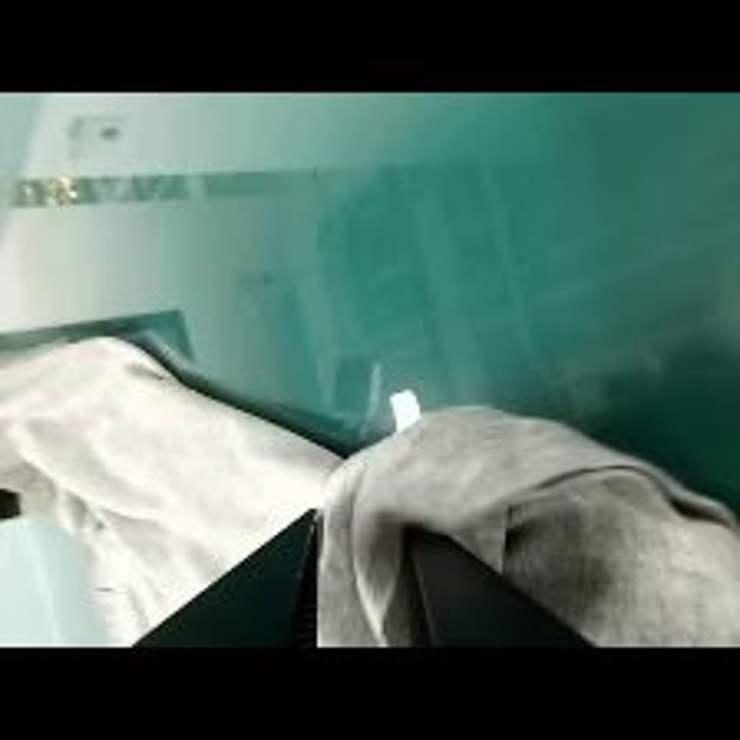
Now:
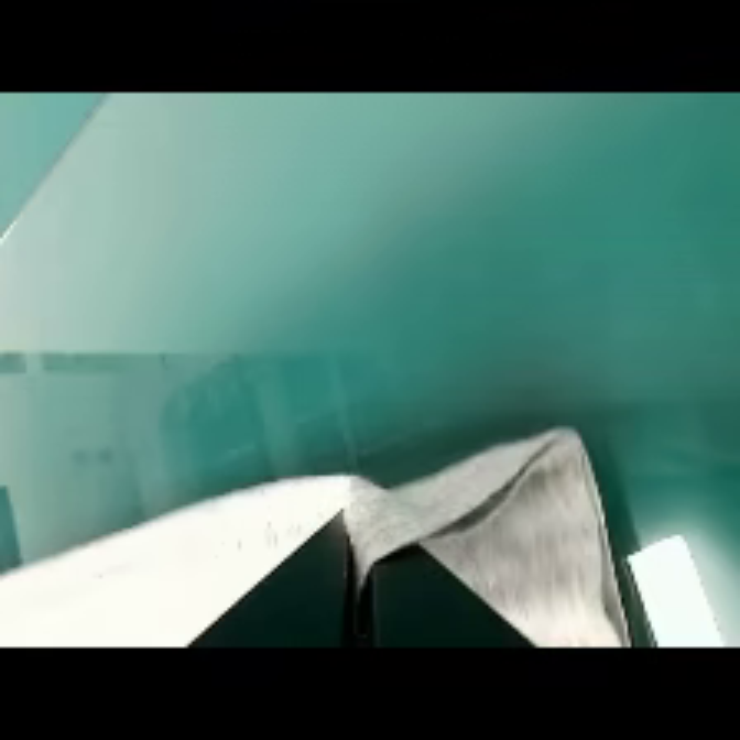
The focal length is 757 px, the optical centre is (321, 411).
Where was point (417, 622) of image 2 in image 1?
on the gripper
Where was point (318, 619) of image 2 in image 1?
on the gripper
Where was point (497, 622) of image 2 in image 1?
on the gripper
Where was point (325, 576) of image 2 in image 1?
on the gripper
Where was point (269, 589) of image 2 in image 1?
on the gripper
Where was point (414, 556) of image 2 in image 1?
on the gripper
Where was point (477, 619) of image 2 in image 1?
on the gripper
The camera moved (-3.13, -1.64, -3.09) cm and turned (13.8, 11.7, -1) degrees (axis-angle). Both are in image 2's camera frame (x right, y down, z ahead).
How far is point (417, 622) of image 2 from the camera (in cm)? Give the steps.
In image 1: it moves with the camera, so can't triangulate
Depth: about 11.1 cm
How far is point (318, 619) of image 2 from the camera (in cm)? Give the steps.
In image 1: it moves with the camera, so can't triangulate
Depth: about 11.3 cm
